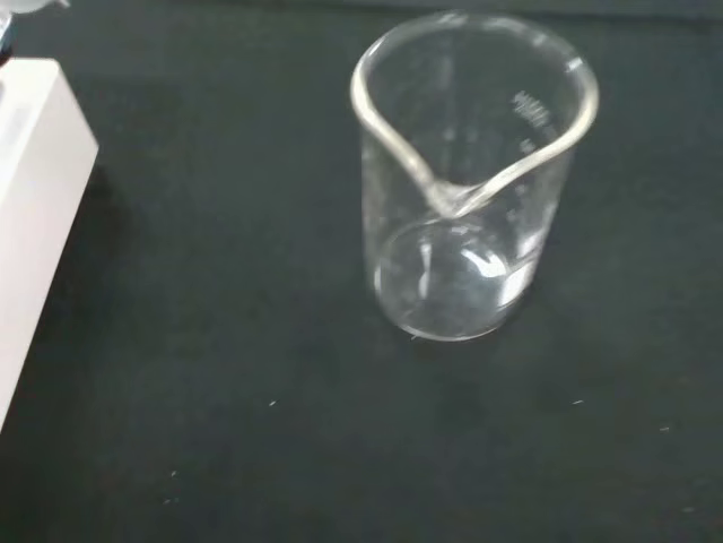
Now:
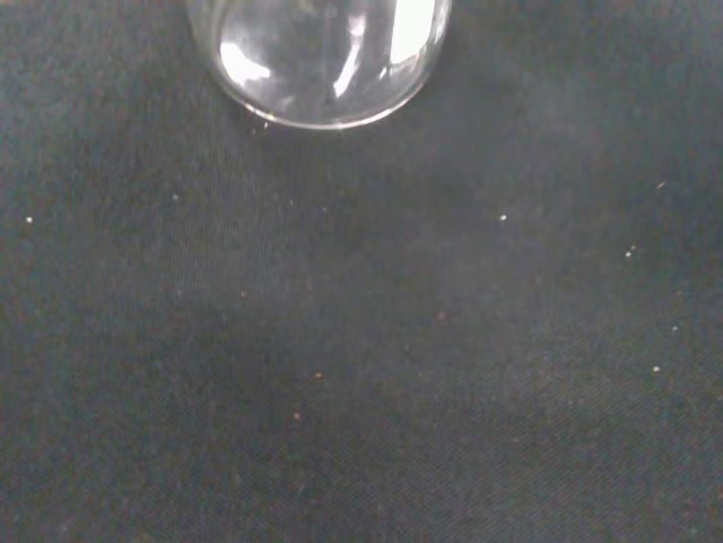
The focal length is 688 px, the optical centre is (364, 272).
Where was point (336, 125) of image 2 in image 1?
[456, 337]
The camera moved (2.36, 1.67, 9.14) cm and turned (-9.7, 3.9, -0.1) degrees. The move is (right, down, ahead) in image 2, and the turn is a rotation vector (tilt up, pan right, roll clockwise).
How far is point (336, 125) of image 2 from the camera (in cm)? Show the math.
In image 1: (456, 337)
Lens distortion: small
Corrected for the turn = (456, 337) rotated by (9.7, -3.9, 0.1) degrees = (408, 220)
Shift in y = 220 - 125 = 95 px
Pixels from centre = 220 - 272 = -52 px
Depth = (focal length · move down - pixels from centre · move ahead) / shift = (688 · 1.67 - (-52) · 9.14) / 95 = (1148.96 - (-475.28)) / 95 = 1624.24 / 95 = 17.1 cm
